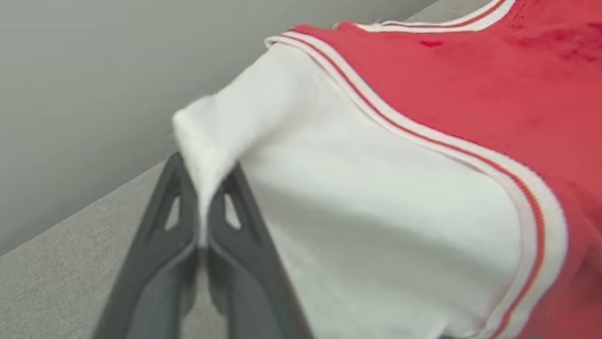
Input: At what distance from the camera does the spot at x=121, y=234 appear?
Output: 14.3 inches
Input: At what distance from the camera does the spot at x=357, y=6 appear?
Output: 27.9 inches
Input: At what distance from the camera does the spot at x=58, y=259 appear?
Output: 13.9 inches
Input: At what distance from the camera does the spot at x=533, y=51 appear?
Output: 10.9 inches
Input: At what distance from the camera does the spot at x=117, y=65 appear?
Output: 21.1 inches
